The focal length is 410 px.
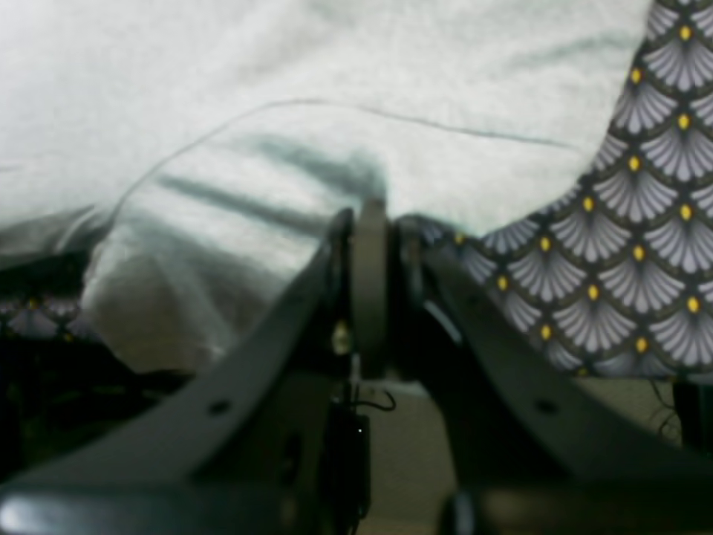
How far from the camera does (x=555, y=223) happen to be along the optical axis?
17.9cm

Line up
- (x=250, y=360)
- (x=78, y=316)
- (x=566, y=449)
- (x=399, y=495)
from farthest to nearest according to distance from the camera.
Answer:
(x=399, y=495) > (x=78, y=316) > (x=250, y=360) > (x=566, y=449)

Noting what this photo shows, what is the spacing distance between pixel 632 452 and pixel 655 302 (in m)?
0.15

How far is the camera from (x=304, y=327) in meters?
0.08

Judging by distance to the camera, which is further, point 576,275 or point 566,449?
point 576,275

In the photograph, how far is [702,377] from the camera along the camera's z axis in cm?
15.9

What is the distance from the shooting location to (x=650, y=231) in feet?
0.55

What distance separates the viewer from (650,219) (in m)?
0.17

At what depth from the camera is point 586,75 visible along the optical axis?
162 mm

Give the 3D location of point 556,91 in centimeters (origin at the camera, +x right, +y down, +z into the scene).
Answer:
(8.3, -7.3, 16.2)

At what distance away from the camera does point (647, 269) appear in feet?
0.55

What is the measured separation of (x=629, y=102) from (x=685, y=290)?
86mm

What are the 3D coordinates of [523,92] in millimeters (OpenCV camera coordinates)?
(70, -73, 164)

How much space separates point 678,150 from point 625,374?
0.10 m

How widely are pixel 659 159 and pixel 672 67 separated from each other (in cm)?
4.2

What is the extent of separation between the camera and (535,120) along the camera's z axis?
16.3 centimetres

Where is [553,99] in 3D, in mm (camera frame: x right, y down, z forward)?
(82, -69, 162)

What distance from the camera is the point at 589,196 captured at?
0.577ft

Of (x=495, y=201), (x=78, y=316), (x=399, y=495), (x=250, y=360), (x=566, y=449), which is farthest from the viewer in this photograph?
(x=399, y=495)

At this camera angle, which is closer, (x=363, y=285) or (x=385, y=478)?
(x=363, y=285)

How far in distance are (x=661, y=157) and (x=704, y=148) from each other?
0.02 metres

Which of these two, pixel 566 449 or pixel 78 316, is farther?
pixel 78 316

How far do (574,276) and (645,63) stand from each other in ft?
0.33
